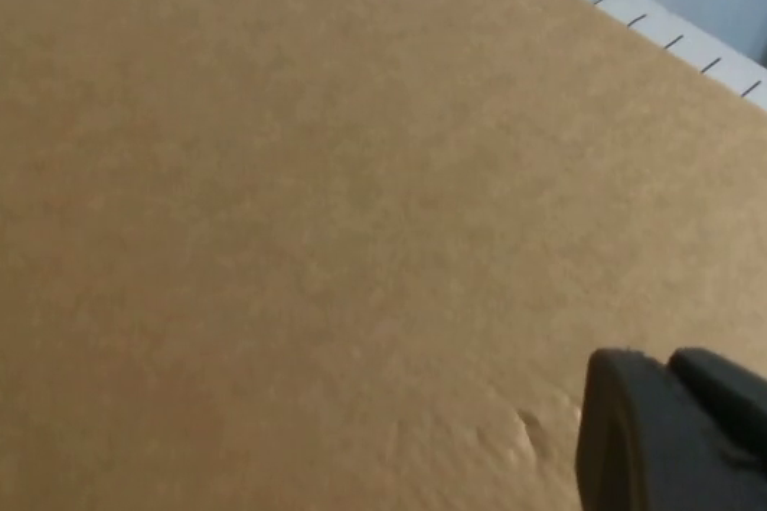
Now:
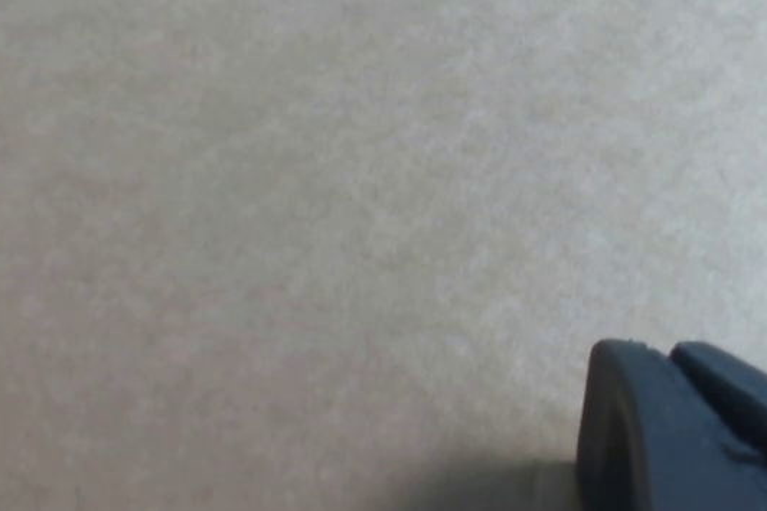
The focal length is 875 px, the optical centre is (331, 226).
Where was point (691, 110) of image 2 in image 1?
[529, 201]
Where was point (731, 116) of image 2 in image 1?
[554, 205]
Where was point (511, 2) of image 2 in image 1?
[422, 129]
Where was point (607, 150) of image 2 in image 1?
[471, 223]
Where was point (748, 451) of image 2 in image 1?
on the gripper
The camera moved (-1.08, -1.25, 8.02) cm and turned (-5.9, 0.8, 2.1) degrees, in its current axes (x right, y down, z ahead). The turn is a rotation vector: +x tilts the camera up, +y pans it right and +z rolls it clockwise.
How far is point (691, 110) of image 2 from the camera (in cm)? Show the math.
In image 1: (529, 201)
Lens distortion: small
With the camera's turn undone = (529, 201) rotated by (5.9, -0.8, -2.1) degrees = (515, 103)
Parallax in x = 515 - 691 = -176 px
Pixels from centre = 515 - 331 = 184 px
Depth = (focal length × move right - pixels from centre × move ahead) / parallax = (875 × (-1.08) - 184 × 8.02) / (-176) = (-945 - 1475.68) / (-176) = -2420.68 / (-176) = 13.8 cm
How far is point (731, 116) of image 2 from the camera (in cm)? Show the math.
In image 1: (554, 205)
Lens distortion: small
With the camera's turn undone = (554, 205) rotated by (5.9, -0.8, -2.1) degrees = (540, 107)
Parallax in x = 540 - 731 = -191 px
Pixels from centre = 540 - 331 = 209 px
Depth = (focal length × move right - pixels from centre × move ahead) / parallax = (875 × (-1.08) - 209 × 8.02) / (-191) = (-945 - 1676.18) / (-191) = -2621.18 / (-191) = 13.7 cm
